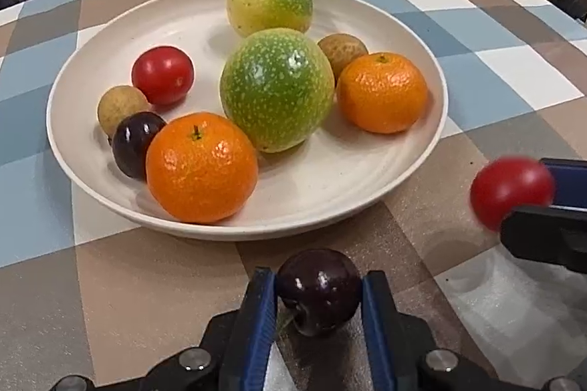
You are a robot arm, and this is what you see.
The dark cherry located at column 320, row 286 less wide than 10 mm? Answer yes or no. No
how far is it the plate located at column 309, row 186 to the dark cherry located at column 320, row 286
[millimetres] 66
